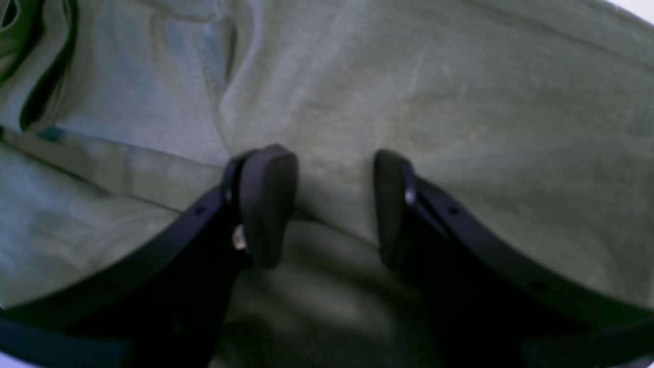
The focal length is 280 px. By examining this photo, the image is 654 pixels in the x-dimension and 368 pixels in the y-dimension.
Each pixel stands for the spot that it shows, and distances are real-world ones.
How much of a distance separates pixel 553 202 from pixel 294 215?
10.5cm

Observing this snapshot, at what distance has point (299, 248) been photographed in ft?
0.355

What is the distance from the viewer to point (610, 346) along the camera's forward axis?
41 millimetres

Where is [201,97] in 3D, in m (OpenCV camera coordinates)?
(-0.061, -0.042, 0.134)

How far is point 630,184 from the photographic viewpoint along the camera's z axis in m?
0.108

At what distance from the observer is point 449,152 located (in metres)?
0.118

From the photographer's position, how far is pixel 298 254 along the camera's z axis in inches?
4.25

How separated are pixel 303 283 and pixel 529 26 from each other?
138 millimetres

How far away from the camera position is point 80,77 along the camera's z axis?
13.2 centimetres

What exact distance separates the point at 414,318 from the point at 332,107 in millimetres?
91

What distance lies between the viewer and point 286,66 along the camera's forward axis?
0.129 m

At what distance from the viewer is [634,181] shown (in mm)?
108

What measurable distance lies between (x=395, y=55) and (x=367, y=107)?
25 millimetres

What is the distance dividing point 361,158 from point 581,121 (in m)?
0.090

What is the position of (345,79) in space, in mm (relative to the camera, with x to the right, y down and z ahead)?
(8, -46, 124)

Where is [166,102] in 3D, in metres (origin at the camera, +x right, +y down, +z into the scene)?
(-0.074, -0.037, 0.128)

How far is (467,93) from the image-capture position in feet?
0.388
